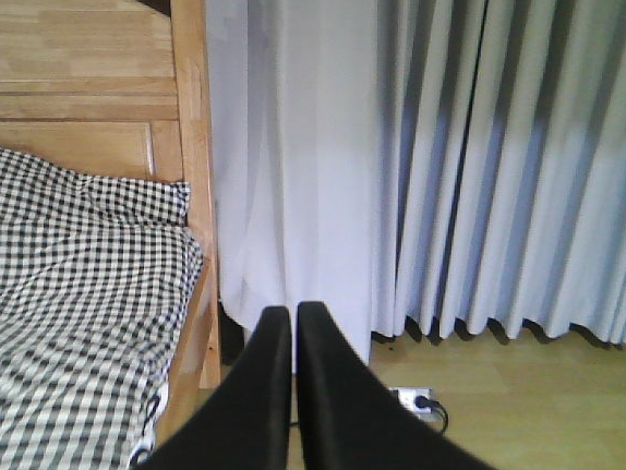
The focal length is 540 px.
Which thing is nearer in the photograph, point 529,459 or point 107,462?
point 107,462

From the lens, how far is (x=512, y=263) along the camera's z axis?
1.614m

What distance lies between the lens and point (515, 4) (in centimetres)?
133.0

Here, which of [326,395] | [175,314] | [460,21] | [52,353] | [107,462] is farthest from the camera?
[460,21]

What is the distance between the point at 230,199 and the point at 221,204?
0.082ft

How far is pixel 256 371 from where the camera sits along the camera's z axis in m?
0.070

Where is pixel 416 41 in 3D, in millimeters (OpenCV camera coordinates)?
(255, -479, 1331)

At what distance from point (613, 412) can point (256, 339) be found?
1625 millimetres

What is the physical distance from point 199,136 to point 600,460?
3.862ft

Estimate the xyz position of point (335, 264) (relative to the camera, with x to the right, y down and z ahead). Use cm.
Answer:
(5.3, 7.0, 128.9)

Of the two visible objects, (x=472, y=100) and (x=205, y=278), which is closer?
(x=205, y=278)

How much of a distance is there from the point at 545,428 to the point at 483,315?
351 millimetres

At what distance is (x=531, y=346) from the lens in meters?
1.700

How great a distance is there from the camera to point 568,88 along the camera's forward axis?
4.543ft

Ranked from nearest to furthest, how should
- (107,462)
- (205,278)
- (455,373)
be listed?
(107,462) < (205,278) < (455,373)

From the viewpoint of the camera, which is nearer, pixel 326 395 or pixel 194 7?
pixel 326 395

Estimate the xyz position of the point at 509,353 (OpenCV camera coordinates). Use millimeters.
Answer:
(582, 351, 1662)

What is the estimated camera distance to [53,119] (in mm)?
1063

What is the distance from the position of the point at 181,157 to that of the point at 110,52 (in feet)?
0.852

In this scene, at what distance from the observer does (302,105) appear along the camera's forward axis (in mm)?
1148

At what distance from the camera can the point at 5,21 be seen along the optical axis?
1051mm

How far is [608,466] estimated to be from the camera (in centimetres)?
130.6

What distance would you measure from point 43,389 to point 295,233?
68.4cm
